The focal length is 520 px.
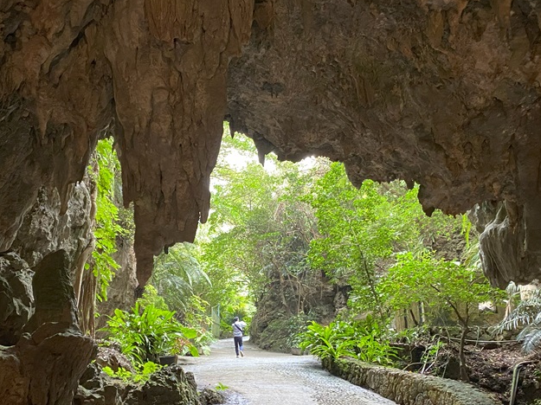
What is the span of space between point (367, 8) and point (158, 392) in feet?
18.4

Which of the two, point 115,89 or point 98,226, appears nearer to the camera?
point 115,89

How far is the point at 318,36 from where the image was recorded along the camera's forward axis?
20.4 feet

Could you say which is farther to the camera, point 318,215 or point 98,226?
point 318,215

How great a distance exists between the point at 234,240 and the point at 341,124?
52.9 ft

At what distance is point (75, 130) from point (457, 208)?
586 cm

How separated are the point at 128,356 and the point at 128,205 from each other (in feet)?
15.1

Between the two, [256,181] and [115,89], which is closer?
[115,89]

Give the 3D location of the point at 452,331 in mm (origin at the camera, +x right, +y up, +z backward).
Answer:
(4153, -2981, -11939)

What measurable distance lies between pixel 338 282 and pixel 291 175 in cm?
470

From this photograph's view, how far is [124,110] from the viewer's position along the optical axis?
5.11 meters

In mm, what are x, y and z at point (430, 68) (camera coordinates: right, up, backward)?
(1804, 1502, -6151)

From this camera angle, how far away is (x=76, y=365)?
5428mm

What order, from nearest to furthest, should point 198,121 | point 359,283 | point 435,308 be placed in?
point 198,121 → point 435,308 → point 359,283

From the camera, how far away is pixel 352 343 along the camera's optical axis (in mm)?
13290

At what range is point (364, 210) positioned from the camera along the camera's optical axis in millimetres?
13903

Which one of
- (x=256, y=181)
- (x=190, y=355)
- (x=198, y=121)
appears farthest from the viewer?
(x=256, y=181)

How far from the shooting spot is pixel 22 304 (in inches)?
243

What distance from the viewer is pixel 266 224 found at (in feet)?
75.3

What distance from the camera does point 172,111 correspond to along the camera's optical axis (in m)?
5.26

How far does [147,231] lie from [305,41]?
2865 mm

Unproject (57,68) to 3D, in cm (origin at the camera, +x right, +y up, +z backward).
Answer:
(-210, 131, -509)

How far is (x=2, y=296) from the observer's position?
19.8 feet
